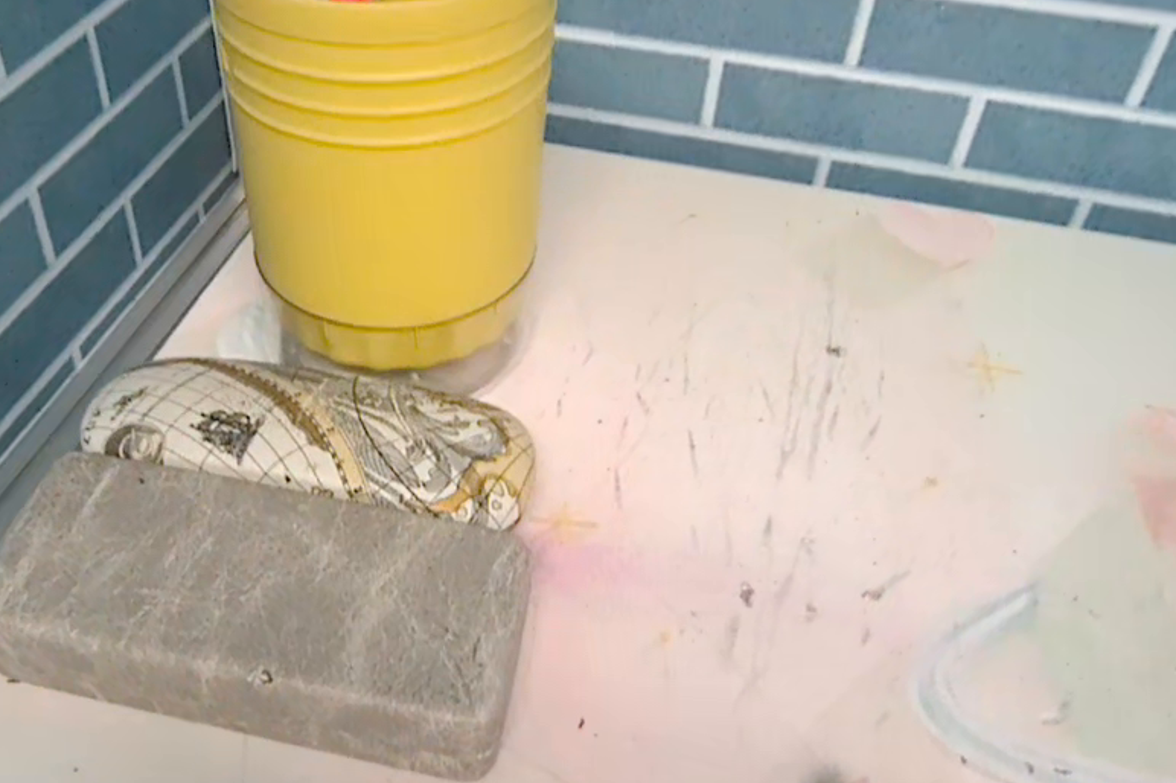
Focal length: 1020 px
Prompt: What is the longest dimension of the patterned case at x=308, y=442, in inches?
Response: It's 6.0 inches long.

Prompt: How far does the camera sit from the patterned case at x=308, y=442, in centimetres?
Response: Estimated at 34.0 centimetres.

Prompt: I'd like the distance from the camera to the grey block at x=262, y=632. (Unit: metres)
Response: It's 0.290 metres away.

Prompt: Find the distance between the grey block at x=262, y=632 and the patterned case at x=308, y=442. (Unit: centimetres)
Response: Approximately 6.9 centimetres.

